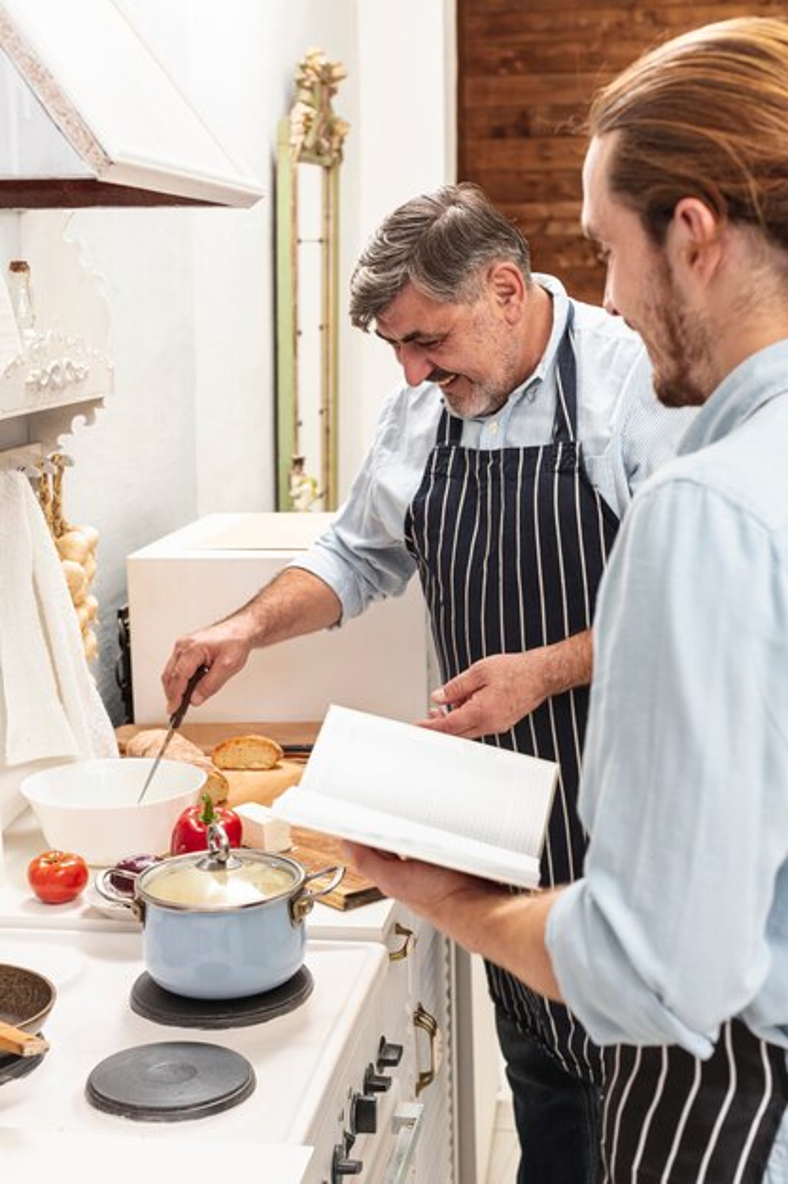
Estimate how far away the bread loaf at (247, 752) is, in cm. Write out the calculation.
Opposite edges: (211, 754), (283, 754)
Actual span ~ 10.9 cm
Apparent span = 283 - 211 = 72 px
Focal length ~ 1600 px
Distance from the camera = focal length * actual span / apparent span = 1600 * 10.9 / 72 = 242.2 cm
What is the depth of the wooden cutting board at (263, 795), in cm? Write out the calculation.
Opposite edges: (125, 727), (369, 905)
Actual span ~ 43.7 cm
Apparent span = sqrt((369 - 125)**2 + (905 - 727)**2) = 302 px
Distance from the camera = focal length * actual span / apparent span = 1600 * 43.7 / 302 = 231.5 cm
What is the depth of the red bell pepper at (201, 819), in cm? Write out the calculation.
Opposite edges: (173, 829), (242, 829)
Actual span ~ 8.4 cm
Apparent span = 242 - 173 = 69 px
Distance from the camera = focal length * actual span / apparent span = 1600 * 8.4 / 69 = 194.8 cm
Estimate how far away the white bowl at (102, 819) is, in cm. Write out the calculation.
Opposite edges: (32, 812), (205, 775)
Actual span ~ 22.5 cm
Apparent span = sqrt((205 - 32)**2 + (812 - 775)**2) = 177 px
Distance from the camera = focal length * actual span / apparent span = 1600 * 22.5 / 177 = 203.4 cm
